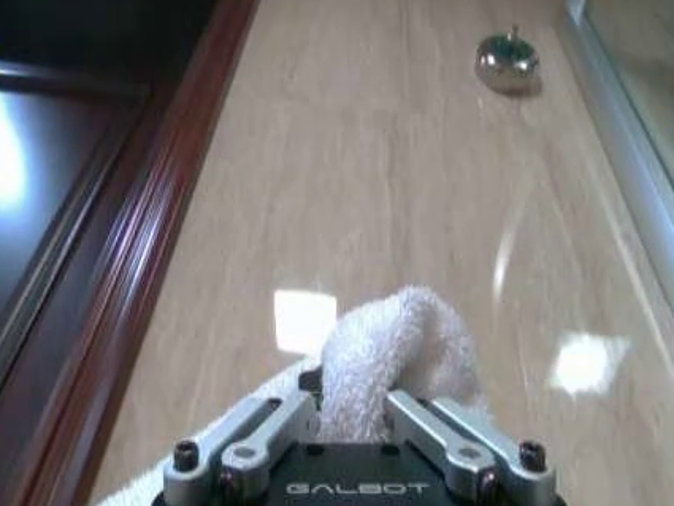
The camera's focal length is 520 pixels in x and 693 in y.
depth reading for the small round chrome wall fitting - 28.5in.
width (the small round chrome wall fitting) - 3.5in.
